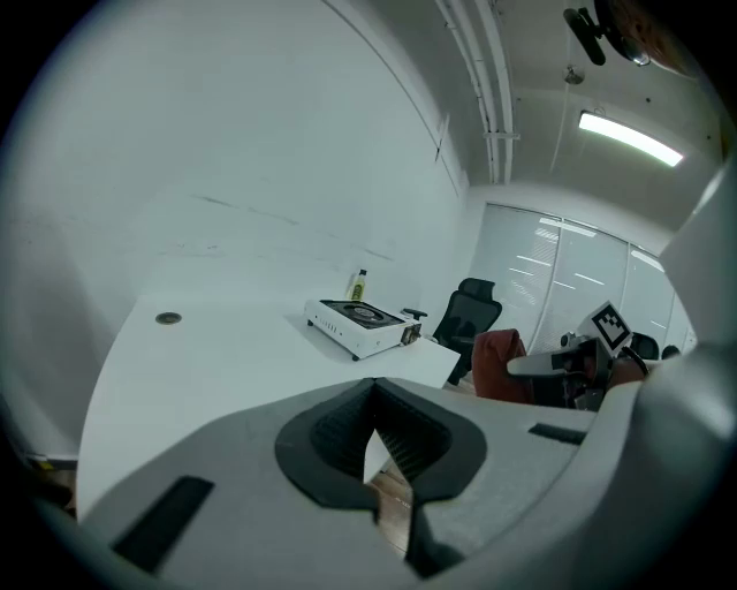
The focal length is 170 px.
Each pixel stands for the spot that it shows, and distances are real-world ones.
1. How far apart, point to point, are point [491, 197] and point [359, 137]?
Just about 2.487 metres.
2. Answer this for the image: point [527, 262] closer to the camera than point [357, 173]? True or false?
false
3. Does point [313, 255] appear closer to the camera than point [373, 262] in this picture? True or false?
true
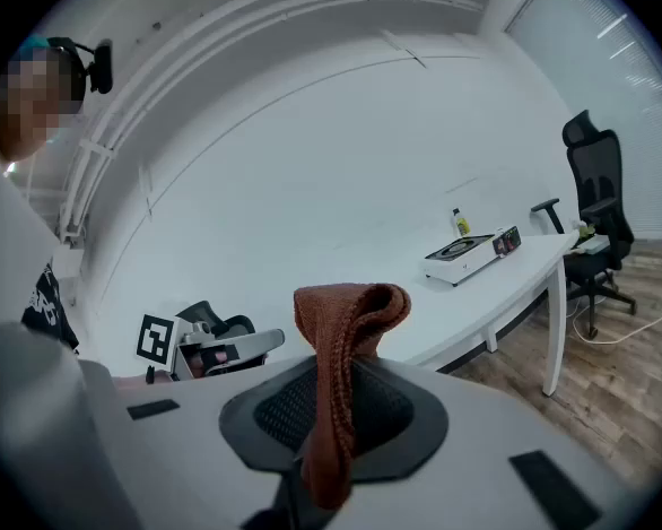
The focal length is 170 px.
4. How far apart, point to point, are point [363, 253] and point [374, 122]?
Just about 0.809 metres.
5. Answer this for the image: point [374, 122] closer to the camera than point [417, 327]? True or false?
false
